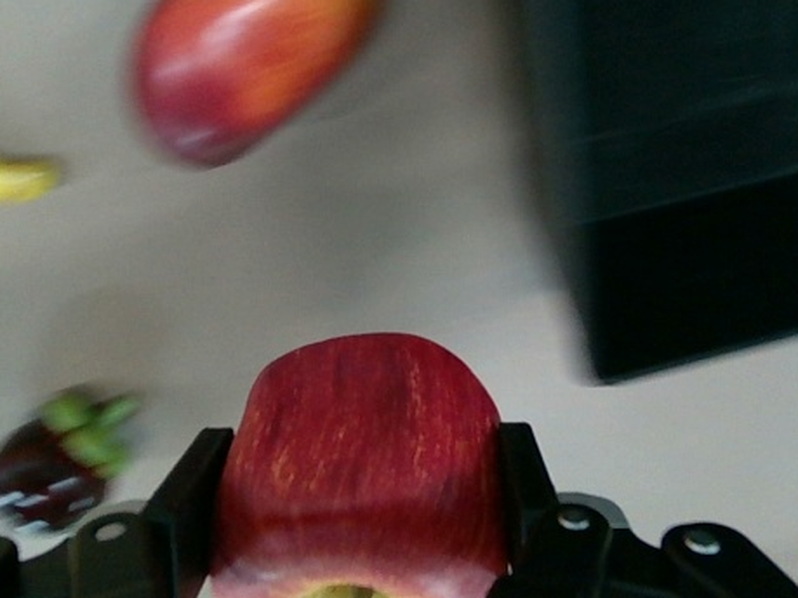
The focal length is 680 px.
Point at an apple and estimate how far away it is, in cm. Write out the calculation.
Position in the image: (359, 489)
Edge pixels: (225, 471), (498, 471)
Size in the image = 498 - 225 = 273 px
True size ≈ 5.2 cm
Depth = focal length × true size / size in the image = 680 × 5.2 / 273 = 13.0 cm
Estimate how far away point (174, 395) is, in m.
0.371
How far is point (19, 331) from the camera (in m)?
0.338
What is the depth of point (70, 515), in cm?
33.6
